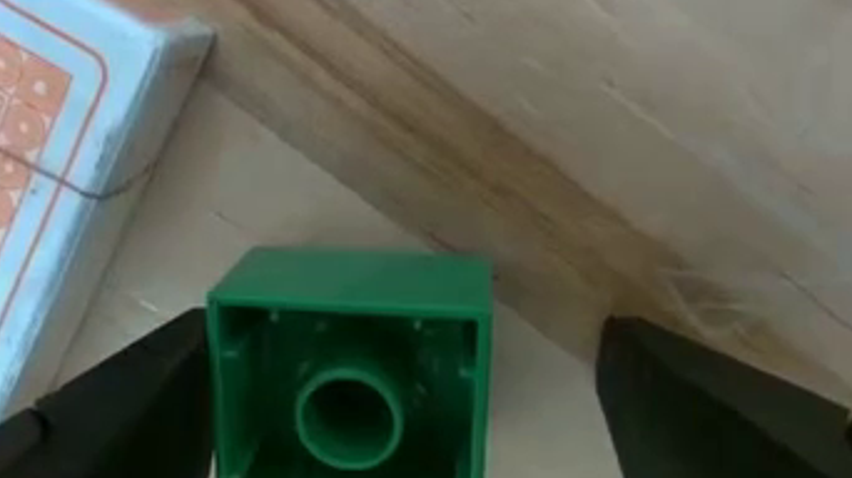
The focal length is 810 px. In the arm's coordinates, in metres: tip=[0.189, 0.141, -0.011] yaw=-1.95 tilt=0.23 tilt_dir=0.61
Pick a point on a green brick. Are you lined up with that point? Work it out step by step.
Green brick: pixel (347, 329)
Where the gripper would land: (419, 343)
Offset right in the picture ≈ -0.009 m
Offset up in the picture ≈ 0.005 m
Picture right, in the arm's axes = (cos(yaw), sin(yaw)) = (cos(-1.95), sin(-1.95)) = (-0.370, -0.929)
Picture up, in the arm's axes = (-sin(yaw), cos(yaw)) = (0.929, -0.370)
Move = offset right × picture right + offset up × picture up = -0.009 × (-0.370, -0.929) + 0.005 × (0.929, -0.370) = (0.008, 0.007) m
New position = tip + move = (0.189, 0.141) + (0.008, 0.007) = (0.197, 0.148) m
Length of the move = √(0.008² + 0.007²) = 0.011 m
Lined up (within 0.02 m)? 0.011 < 0.02, so yes
